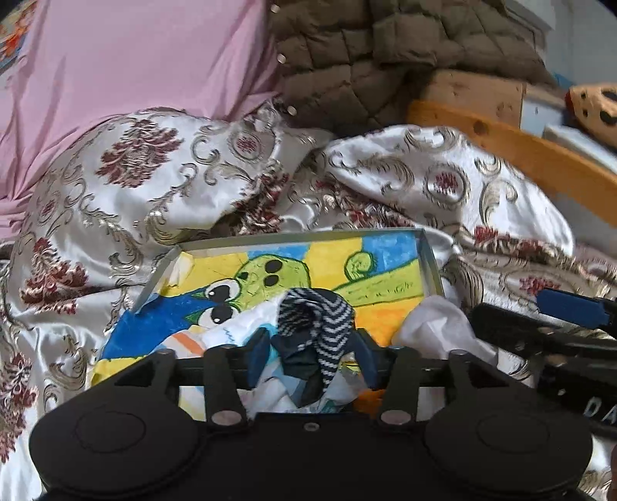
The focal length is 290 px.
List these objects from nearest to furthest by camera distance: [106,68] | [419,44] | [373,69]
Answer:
[419,44], [373,69], [106,68]

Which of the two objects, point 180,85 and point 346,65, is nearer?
point 346,65

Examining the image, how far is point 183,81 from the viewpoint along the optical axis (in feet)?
2.09

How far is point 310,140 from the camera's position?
482 mm

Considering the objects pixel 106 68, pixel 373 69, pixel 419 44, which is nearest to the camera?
pixel 419 44

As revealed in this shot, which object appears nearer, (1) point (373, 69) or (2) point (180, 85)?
(1) point (373, 69)

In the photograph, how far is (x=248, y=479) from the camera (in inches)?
1.68

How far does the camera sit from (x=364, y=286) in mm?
322

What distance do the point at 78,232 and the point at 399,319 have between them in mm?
461

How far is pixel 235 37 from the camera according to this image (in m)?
0.63

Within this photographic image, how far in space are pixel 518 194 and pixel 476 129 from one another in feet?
0.44

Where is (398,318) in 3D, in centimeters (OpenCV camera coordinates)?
(8.8, 5.3, 28.1)

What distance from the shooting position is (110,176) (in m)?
0.39

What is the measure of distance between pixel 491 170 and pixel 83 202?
60.9 centimetres

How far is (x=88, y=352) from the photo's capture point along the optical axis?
29.9cm

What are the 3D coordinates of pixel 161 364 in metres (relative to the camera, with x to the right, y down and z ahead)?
(-0.049, 0.032, 0.080)

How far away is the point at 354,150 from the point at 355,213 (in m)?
0.13

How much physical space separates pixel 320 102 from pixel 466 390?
593 mm

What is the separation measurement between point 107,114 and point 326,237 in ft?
2.25

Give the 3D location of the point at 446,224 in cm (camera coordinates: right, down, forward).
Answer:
(17.0, -5.3, 33.5)

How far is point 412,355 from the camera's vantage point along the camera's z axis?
91 mm

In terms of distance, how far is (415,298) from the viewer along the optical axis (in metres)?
0.29

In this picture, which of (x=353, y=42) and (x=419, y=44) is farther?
(x=353, y=42)
